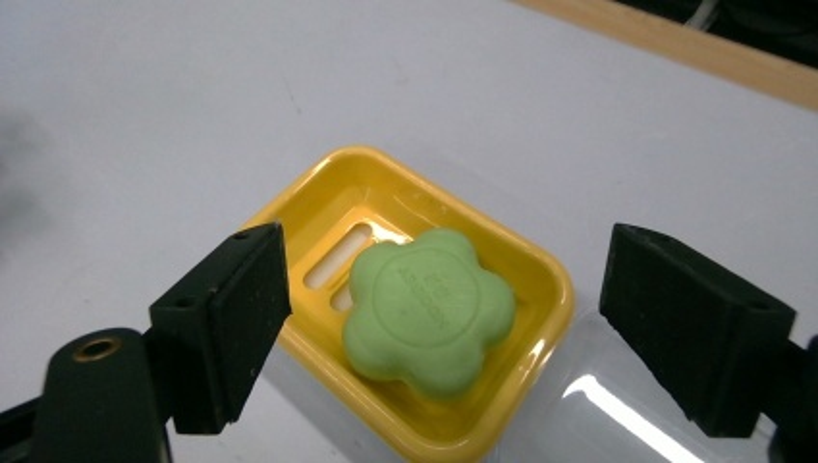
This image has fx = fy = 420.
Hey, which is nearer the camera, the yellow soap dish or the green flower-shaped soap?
That's the green flower-shaped soap.
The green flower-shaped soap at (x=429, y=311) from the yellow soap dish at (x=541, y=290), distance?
Somewhere around 5.3 centimeters.
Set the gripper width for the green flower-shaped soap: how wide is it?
Close to 6.0 centimeters.
